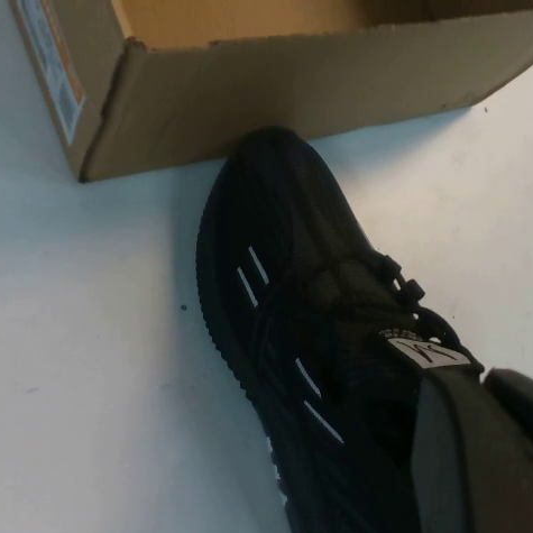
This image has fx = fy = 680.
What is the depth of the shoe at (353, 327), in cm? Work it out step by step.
Actual size ≈ 10.2 cm
Edge pixels: (236, 376), (417, 301)
Apparent size = sqrt((417 - 236)^2 + (376 - 301)^2) = 196 px
Depth = focal length * actual size / apparent size = 680 * 10.2 / 196 = 35.4 cm
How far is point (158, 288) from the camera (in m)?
0.383
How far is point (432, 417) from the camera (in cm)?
9.7
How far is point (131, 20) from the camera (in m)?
0.428
